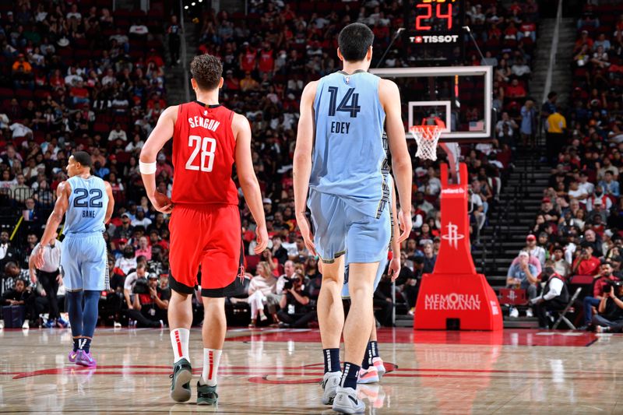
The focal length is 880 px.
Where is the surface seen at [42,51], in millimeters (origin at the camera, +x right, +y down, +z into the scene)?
(-7454, -4315, 24297)

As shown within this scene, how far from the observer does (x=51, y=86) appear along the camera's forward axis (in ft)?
77.3

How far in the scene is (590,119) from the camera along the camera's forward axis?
2027 centimetres

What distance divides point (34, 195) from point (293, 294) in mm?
7525

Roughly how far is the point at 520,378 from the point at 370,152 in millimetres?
2589

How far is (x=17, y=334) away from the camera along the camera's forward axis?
13.2 metres

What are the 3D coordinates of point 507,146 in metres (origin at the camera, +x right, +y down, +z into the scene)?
(4.51, -1.40, 20.19)

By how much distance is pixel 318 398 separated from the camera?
5.46m

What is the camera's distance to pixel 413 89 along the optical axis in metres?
13.7

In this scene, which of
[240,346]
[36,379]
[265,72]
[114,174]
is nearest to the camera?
[36,379]

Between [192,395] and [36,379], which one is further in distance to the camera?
[36,379]

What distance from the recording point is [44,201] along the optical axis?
19.5 m

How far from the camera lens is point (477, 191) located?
18344 millimetres

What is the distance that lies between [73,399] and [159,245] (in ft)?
38.4

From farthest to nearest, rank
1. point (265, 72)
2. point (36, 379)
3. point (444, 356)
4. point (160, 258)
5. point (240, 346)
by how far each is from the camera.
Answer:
1. point (265, 72)
2. point (160, 258)
3. point (240, 346)
4. point (444, 356)
5. point (36, 379)

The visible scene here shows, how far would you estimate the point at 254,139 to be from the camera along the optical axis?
22.1 m

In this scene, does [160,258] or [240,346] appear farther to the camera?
[160,258]

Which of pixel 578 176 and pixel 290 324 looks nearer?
pixel 290 324

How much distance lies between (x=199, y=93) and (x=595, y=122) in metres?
15.9

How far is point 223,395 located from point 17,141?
17.5m

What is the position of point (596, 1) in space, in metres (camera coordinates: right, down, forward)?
(7.89, -5.70, 24.30)

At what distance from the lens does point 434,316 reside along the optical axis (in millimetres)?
13508

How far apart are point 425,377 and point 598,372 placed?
1.51 meters
